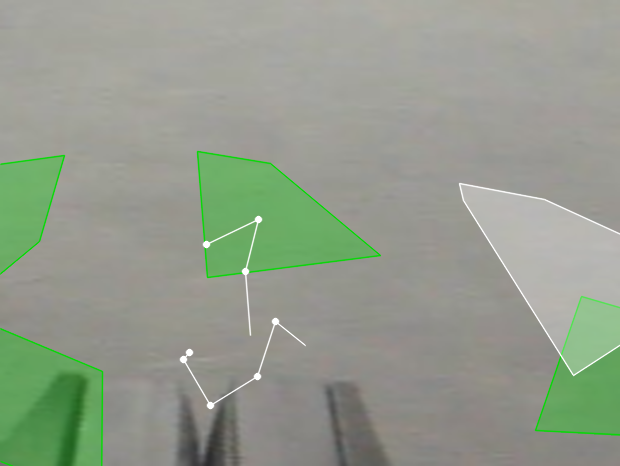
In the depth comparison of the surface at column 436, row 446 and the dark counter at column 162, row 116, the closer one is the surface at column 436, row 446.
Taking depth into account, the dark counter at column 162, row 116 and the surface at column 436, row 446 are 22.7 centimeters apart.
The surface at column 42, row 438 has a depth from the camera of 10.6 centimeters.
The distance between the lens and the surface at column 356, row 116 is 51.4 centimeters.
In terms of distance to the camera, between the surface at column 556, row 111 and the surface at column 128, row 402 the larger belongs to the surface at column 556, row 111.
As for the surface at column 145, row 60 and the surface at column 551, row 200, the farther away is the surface at column 145, row 60.
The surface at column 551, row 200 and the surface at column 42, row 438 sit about 36.4 centimeters from each other.
